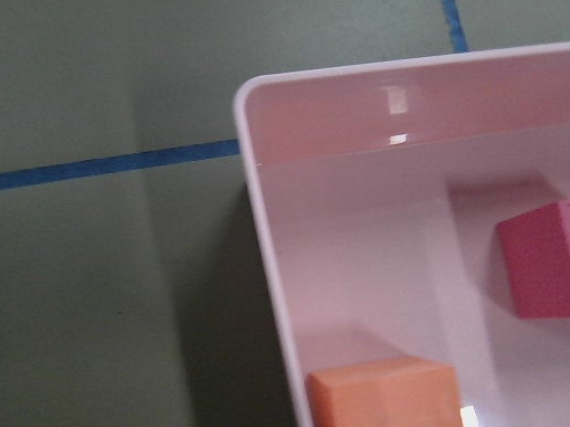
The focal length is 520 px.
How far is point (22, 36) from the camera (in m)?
0.321
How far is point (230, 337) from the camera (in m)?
0.305
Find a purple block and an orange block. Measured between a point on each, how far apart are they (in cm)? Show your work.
Purple block: at (562, 246), depth ≈ 27.0 cm
Orange block: at (387, 416), depth ≈ 25.1 cm
Gap in the image plane ≈ 12.6 cm
Depth gap = 27.0 - 25.1 = 1.9 cm
Distance = √(gap in the image plane² + depth gap²) = √(12.6² + 1.9²) = 12.7 cm
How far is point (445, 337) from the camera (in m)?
0.316
